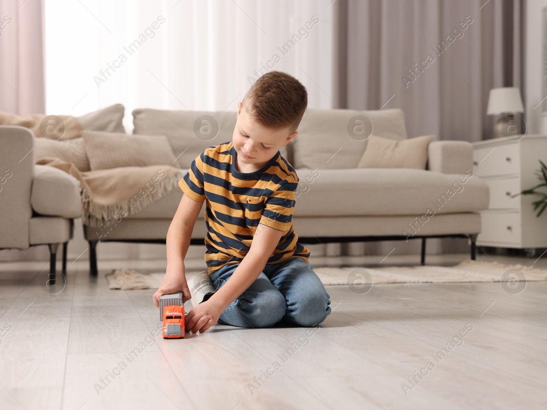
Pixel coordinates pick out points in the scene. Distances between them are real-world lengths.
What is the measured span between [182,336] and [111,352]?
15 cm

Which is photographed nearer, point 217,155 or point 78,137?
point 217,155

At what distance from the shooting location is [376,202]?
8.48 feet

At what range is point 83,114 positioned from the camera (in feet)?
11.3

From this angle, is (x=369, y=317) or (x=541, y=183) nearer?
(x=369, y=317)

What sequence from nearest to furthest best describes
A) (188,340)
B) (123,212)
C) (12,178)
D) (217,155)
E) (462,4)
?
(188,340)
(217,155)
(12,178)
(123,212)
(462,4)

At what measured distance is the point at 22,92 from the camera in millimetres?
3402

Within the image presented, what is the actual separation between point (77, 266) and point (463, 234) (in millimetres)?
1953

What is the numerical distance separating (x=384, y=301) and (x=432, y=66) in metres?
2.83

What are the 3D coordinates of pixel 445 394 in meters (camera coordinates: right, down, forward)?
(0.23, 0.25, 0.74)

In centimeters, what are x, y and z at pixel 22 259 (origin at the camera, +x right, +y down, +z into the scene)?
(-151, 33, 339)

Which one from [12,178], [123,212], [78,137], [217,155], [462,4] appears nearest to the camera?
[217,155]

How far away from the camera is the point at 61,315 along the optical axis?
1403 millimetres

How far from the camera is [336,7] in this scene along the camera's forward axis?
3.89 m

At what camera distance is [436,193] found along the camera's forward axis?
261cm

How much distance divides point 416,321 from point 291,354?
1.43 feet

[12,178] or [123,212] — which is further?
[123,212]

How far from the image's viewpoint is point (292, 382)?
0.80 meters

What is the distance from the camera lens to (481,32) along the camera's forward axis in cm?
408

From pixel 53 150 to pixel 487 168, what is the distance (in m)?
2.64

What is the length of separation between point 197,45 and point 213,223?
2675mm

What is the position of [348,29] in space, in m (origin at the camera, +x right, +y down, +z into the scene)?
(0.52, -1.22, 3.89)

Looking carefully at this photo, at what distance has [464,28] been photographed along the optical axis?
13.3ft
